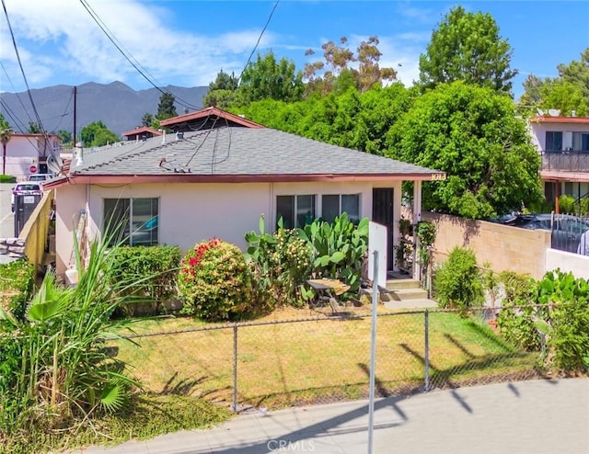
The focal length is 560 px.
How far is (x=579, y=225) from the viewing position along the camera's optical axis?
11977 millimetres

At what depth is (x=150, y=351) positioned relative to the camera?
30.2 feet

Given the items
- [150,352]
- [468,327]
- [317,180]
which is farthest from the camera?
[317,180]

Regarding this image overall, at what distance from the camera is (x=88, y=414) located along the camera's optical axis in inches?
249

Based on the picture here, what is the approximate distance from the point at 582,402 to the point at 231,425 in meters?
4.67

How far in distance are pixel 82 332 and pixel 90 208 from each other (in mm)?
5806

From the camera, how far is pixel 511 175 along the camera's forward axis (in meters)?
15.0

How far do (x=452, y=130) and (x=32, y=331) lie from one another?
12.4 meters

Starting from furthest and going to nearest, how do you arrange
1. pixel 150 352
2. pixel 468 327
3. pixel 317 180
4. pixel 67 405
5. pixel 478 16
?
pixel 478 16, pixel 317 180, pixel 468 327, pixel 150 352, pixel 67 405

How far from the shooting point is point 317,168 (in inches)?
520

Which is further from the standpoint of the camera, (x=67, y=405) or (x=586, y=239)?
(x=586, y=239)

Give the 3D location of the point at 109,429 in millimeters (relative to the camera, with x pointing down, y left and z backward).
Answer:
(2278, 2072, -6316)

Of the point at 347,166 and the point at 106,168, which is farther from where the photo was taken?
the point at 347,166

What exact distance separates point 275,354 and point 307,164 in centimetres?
574

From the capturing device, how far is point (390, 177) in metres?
13.3

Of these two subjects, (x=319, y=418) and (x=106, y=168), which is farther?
(x=106, y=168)

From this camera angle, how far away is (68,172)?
463 inches

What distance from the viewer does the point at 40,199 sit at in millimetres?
22984

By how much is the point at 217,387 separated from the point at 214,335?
101 inches

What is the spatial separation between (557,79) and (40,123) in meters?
67.1

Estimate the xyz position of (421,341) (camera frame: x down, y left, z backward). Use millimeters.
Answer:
(2034, -2262, -9984)

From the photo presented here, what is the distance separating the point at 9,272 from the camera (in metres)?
9.52

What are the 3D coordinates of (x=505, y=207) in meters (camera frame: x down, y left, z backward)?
(-0.55, -5.89, -15.68)
